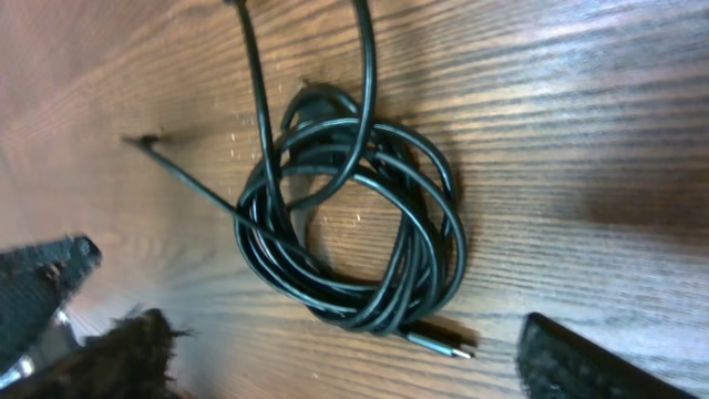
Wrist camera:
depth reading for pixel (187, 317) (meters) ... 0.339
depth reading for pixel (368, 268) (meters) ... 0.180
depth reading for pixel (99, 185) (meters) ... 0.391
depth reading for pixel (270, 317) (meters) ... 0.249
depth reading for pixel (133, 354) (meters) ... 0.075
